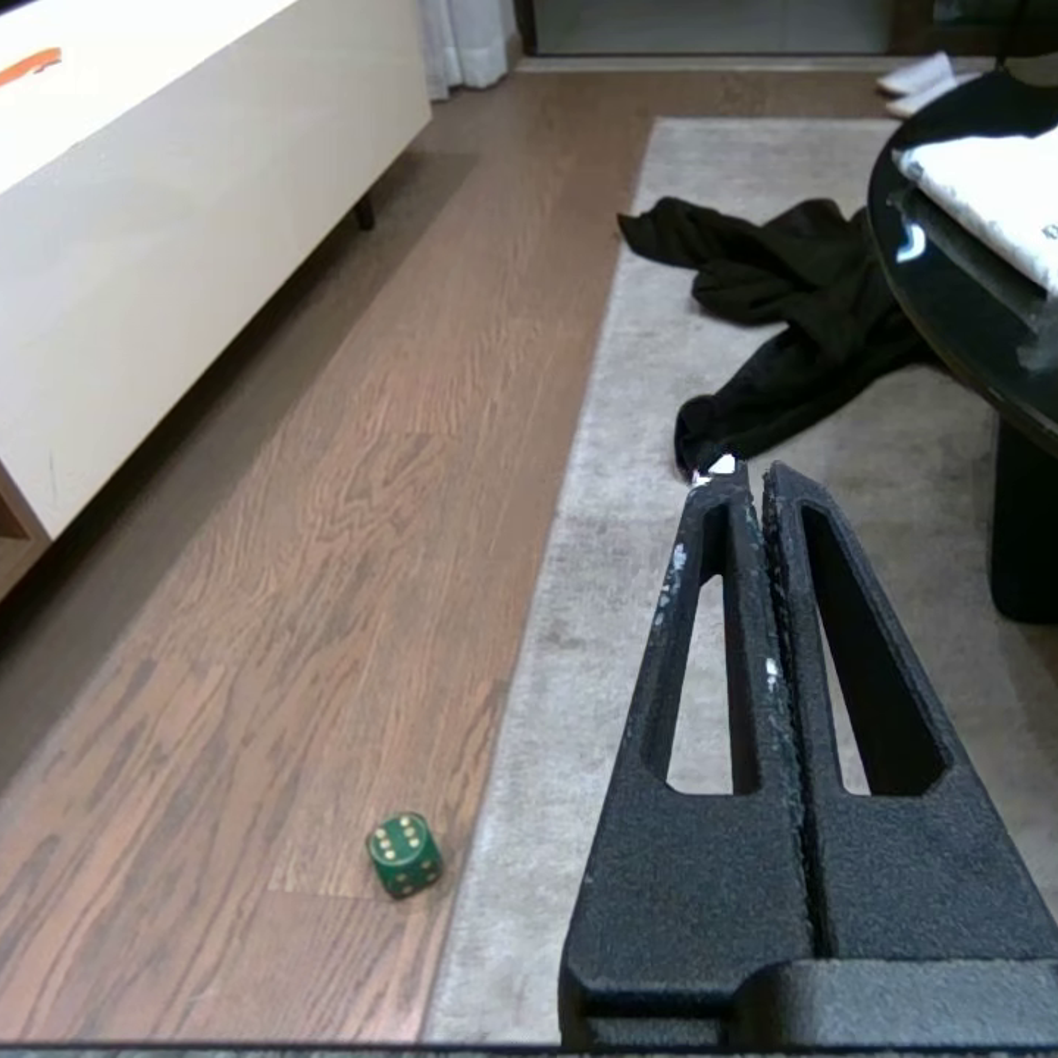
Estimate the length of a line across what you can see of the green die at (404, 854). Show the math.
True span: about 6.2 cm
Edge pixels: (389, 818), (420, 890)
Span in pixels = sqrt((420 - 389)^2 + (890 - 818)^2) = 78 px
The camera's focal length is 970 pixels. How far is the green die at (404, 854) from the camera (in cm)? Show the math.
Depth = focal length * true span / span in pixels = 970 * 6.2 / 78 = 77.1 cm
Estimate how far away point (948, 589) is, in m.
0.994
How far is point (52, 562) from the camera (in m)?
1.086
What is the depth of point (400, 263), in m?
1.580
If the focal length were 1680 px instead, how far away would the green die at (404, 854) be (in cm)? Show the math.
Depth = focal length * true span / span in pixels = 1680 * 6.2 / 78 = 133.5 cm
